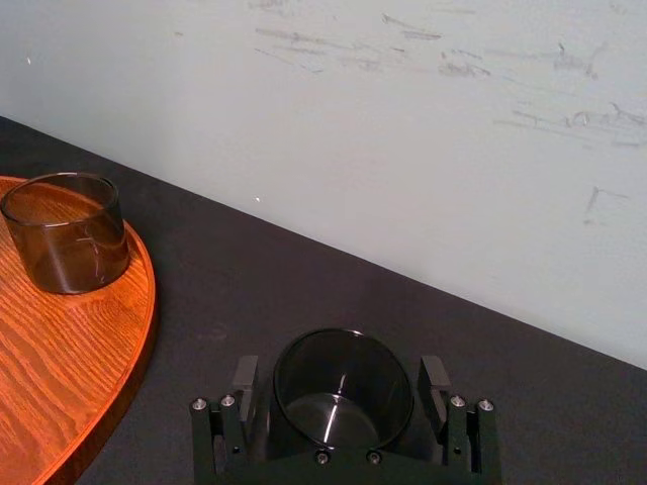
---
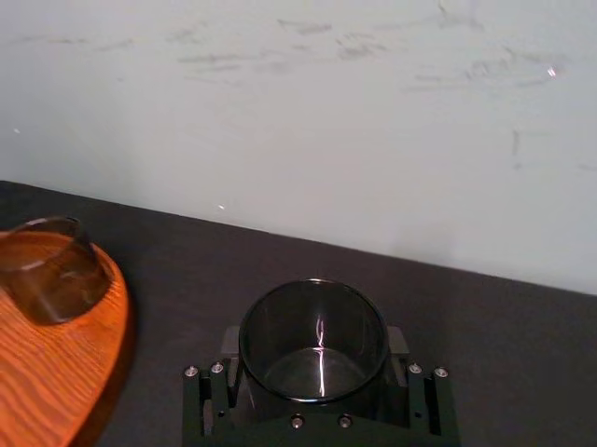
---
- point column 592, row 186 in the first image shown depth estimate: 0.272 metres
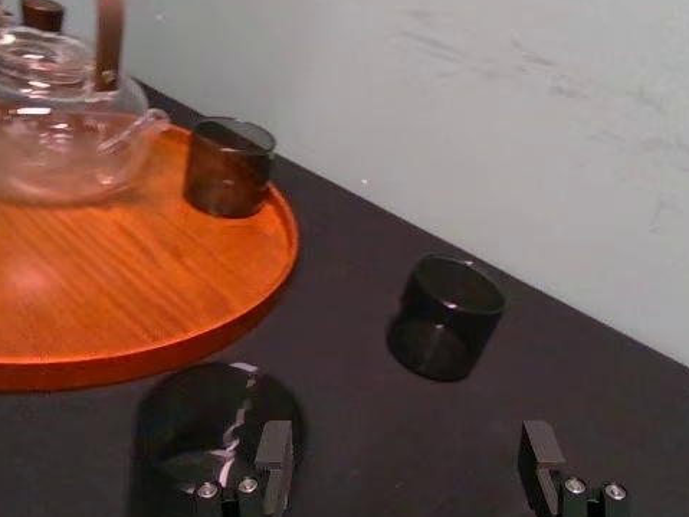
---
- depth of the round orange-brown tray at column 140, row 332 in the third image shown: 0.328 metres
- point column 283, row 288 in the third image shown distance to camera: 0.393 metres
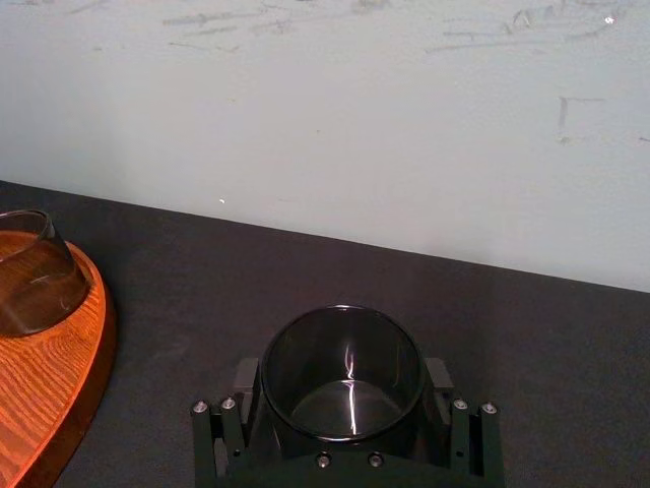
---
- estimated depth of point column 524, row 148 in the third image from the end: 0.257 metres
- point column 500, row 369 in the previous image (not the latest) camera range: 0.396 metres
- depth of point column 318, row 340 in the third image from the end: 0.202 metres
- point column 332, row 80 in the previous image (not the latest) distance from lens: 0.576 metres
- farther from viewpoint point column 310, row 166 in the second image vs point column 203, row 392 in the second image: Point column 310, row 166 in the second image
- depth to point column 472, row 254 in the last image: 0.313 metres
